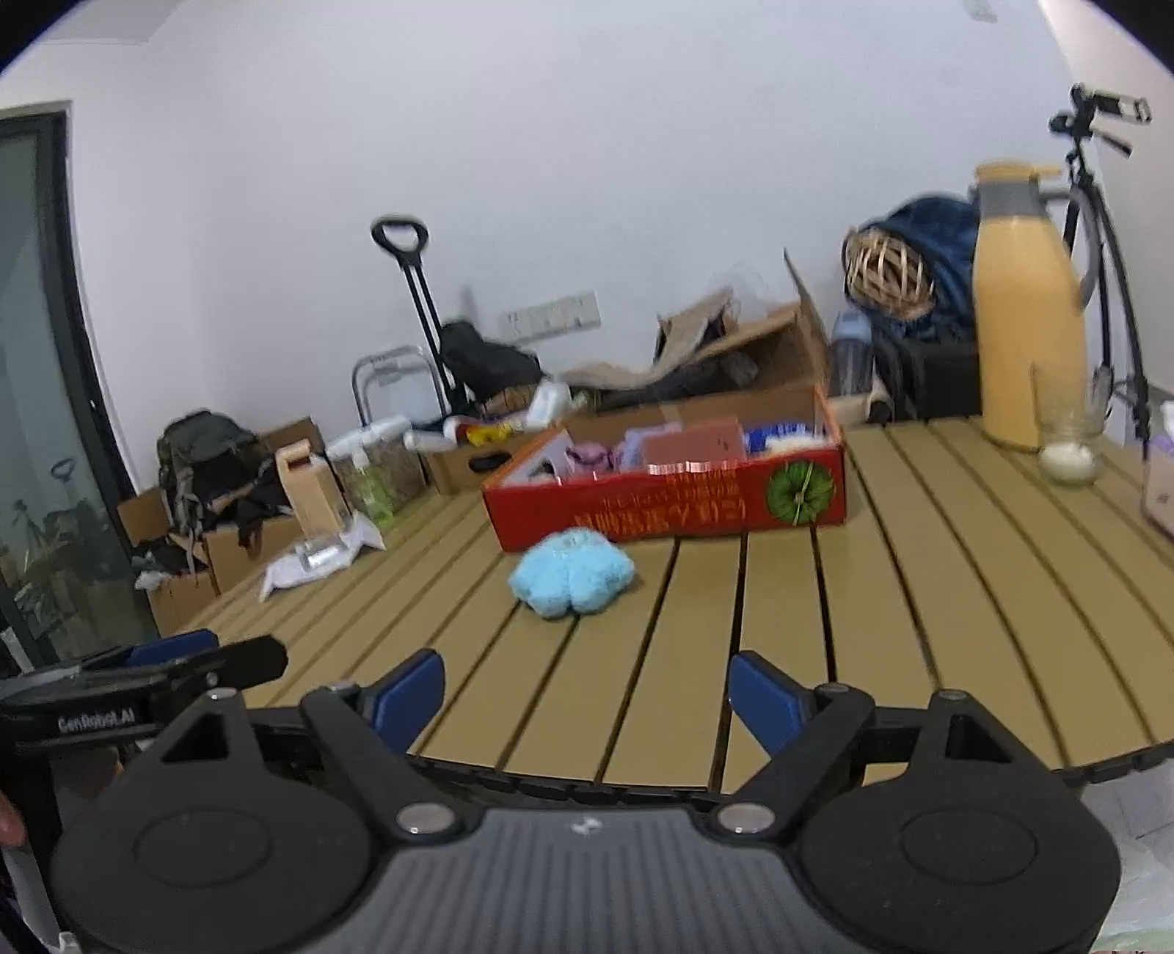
* **the toy at (572, 571) - width:** 3.2 inches
* **straight-line distance the toy at (572, 571) to the yellow thermos jug at (1029, 296):** 20.6 inches
* **distance from camera to the toy at (572, 571):** 15.9 inches
* **camera range to the yellow thermos jug:** 14.7 inches
